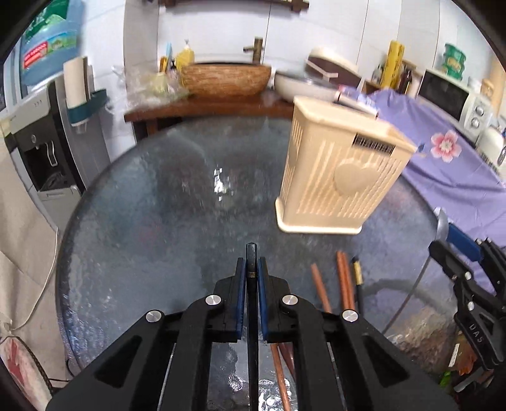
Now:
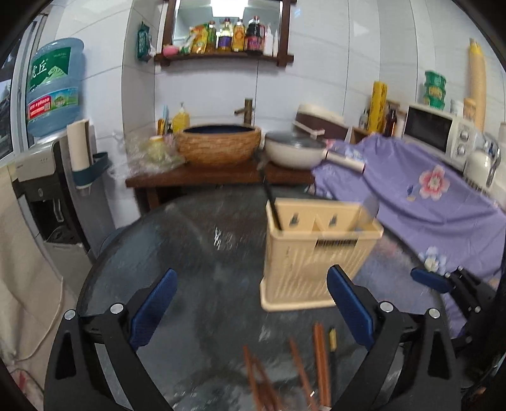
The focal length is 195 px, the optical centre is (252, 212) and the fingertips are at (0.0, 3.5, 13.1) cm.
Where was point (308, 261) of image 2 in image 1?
[342, 162]
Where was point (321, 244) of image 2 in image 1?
[359, 142]
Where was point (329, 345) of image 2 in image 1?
[354, 277]
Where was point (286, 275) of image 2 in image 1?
[315, 179]
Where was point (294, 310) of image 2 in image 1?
[315, 234]
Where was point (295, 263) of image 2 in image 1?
[328, 163]
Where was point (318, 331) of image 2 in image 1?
[342, 260]
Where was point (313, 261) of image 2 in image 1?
[349, 162]
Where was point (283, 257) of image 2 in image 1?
[316, 153]
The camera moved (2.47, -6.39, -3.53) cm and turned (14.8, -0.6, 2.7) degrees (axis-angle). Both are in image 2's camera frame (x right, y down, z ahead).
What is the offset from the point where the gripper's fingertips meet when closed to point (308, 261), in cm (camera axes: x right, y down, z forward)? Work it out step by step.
Same point in image 1: (342, 162)
Lens distortion: too large to triangulate
Depth by eye ~ 21.5 cm
Right of the camera ~ 6.5 cm
Down from the camera ~ 5.7 cm
From the fingertips = (right, down, depth) - fingertips = (6.5, 5.7, 21.5) - (0.0, 3.5, 13.1) = (6.5, 2.2, 8.4) cm
Would closing now pinch that exact spot? no
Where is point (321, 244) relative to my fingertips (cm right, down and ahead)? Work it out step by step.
Same point in image 1: (359, 142)
Lens distortion: too large to triangulate
Depth by eye ~ 20.0 cm
Right of the camera ~ 7.5 cm
Down from the camera ~ 3.4 cm
From the fingertips = (right, down, depth) - fingertips = (7.5, 3.4, 20.0) - (0.0, 3.5, 13.1) = (7.5, -0.1, 6.9) cm
Would closing now pinch that exact spot? no
